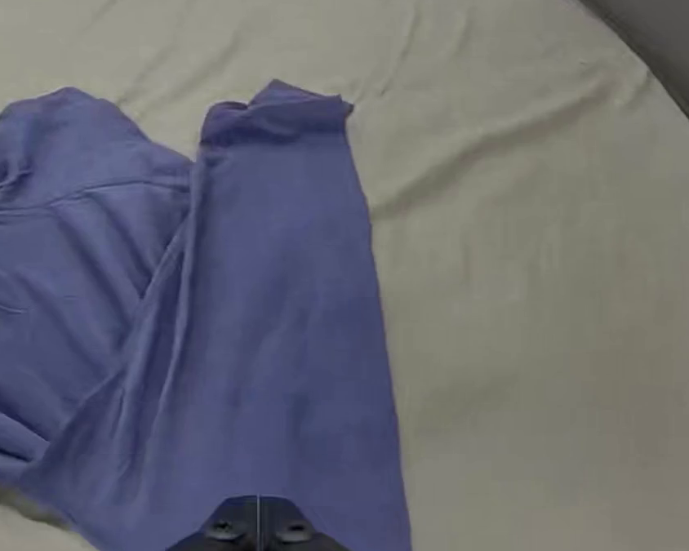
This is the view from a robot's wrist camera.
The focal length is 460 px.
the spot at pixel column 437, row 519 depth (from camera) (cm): 21.1
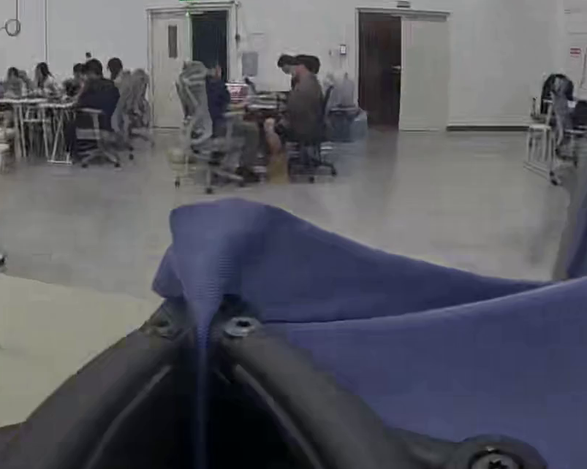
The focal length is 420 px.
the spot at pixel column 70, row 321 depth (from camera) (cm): 108.1
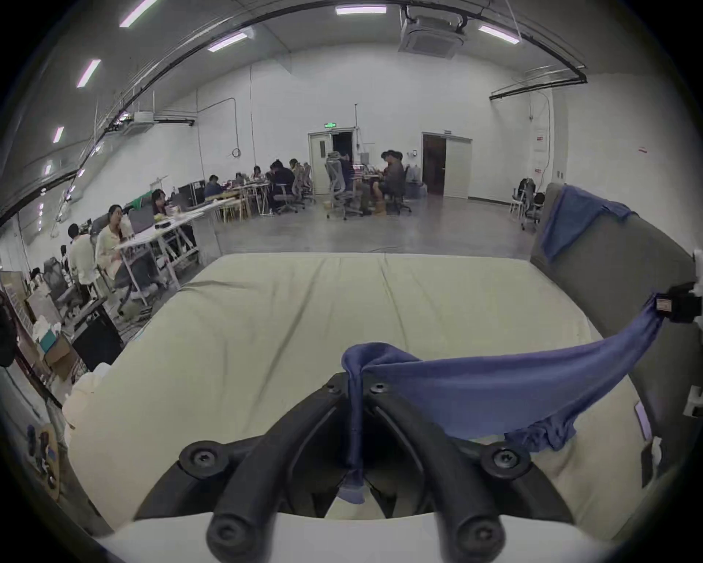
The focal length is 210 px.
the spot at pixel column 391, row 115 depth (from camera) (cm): 495.4
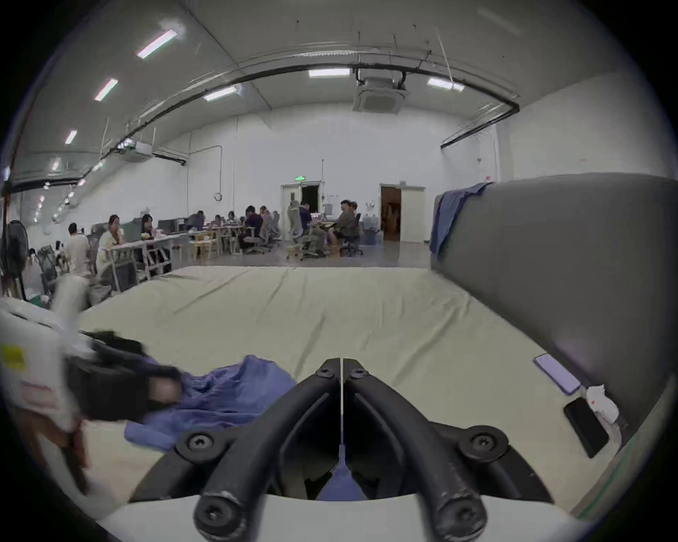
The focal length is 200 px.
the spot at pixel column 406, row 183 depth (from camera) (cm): 662.0
